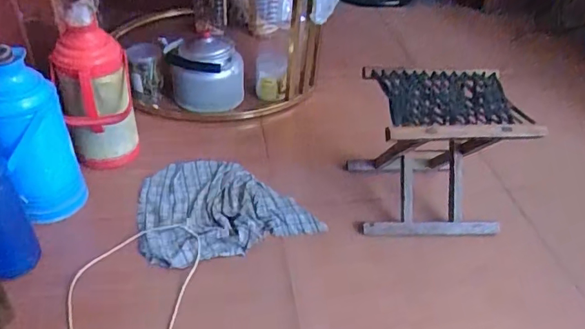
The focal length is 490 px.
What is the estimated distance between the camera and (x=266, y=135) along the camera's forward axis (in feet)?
4.478

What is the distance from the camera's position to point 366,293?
97.0 centimetres

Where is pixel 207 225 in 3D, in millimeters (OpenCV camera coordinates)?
(-188, 135, 1083)

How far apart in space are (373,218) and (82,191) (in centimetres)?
67.1

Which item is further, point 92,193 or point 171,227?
point 92,193

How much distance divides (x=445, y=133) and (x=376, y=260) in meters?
0.307

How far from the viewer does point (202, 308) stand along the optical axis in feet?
3.055

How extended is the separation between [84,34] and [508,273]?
40.12 inches

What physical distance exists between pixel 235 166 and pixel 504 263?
0.658m

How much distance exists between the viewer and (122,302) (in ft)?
3.092

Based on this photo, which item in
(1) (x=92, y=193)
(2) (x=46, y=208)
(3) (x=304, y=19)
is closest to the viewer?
(2) (x=46, y=208)

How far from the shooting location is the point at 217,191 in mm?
1160

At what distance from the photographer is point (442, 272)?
3.409 feet

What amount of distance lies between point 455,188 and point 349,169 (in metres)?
0.273

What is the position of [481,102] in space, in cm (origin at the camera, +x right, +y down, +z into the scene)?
(40.1, -13.2, 104.3)

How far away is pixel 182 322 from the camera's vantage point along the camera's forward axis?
90.6 cm

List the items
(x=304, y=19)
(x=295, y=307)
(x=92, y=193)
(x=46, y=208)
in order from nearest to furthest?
(x=295, y=307) → (x=46, y=208) → (x=92, y=193) → (x=304, y=19)

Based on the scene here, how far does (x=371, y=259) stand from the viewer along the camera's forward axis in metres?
1.047

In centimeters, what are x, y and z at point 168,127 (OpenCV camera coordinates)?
(-33.5, -10.0, 131.8)

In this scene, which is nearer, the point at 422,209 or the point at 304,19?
the point at 422,209

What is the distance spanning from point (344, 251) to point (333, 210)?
13.4 centimetres

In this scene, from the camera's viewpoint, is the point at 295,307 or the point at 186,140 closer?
the point at 295,307

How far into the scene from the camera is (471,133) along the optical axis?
927mm
